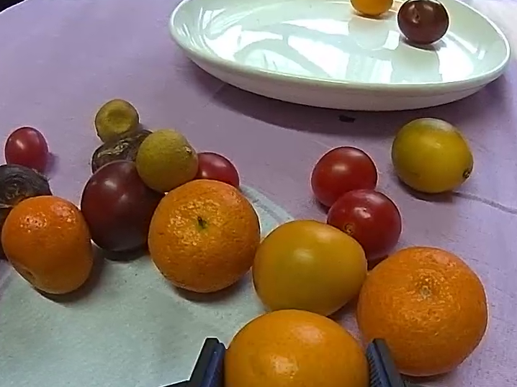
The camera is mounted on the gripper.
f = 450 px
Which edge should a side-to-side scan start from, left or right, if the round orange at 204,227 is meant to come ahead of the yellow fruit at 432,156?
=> left
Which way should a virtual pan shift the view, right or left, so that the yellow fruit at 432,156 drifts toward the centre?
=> right
